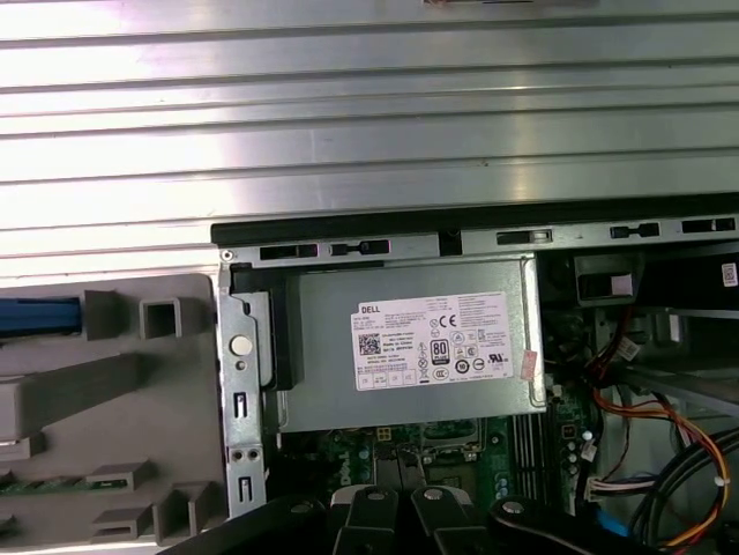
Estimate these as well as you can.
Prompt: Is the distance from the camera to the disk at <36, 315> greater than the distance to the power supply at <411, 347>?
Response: yes

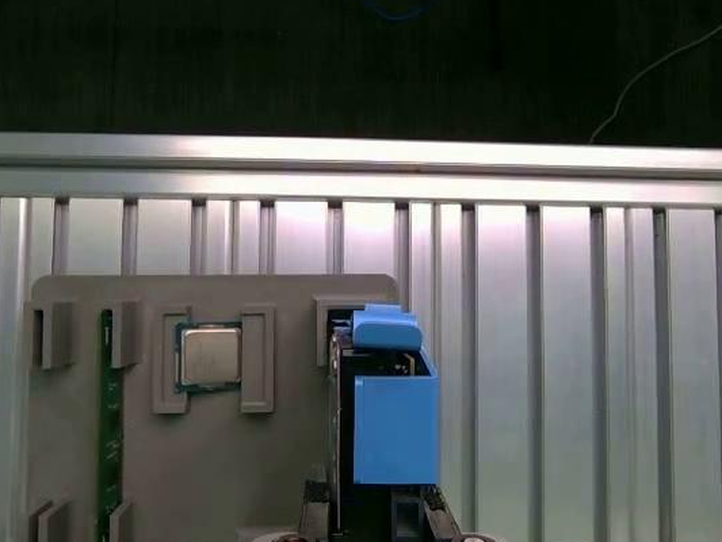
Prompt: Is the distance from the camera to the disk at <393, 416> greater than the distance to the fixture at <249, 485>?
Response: no

